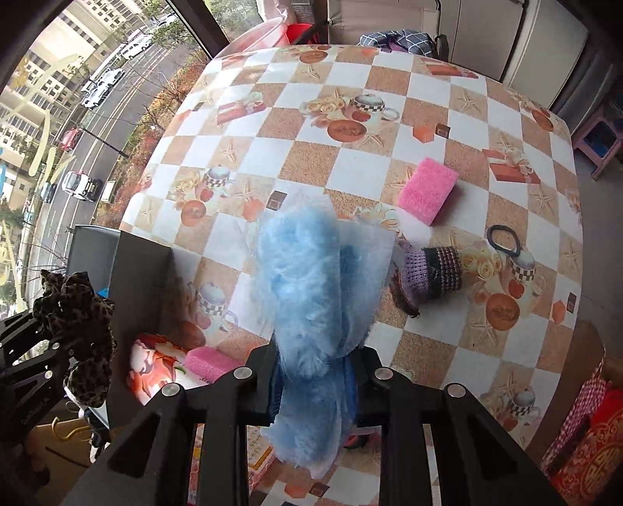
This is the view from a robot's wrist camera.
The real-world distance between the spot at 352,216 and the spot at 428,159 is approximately 11 cm.
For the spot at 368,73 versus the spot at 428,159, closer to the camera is the spot at 428,159.
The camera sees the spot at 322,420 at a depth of 8 cm.
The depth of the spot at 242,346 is 27 cm.
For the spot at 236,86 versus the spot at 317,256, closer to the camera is the spot at 317,256.
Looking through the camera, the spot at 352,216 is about 26 cm away.
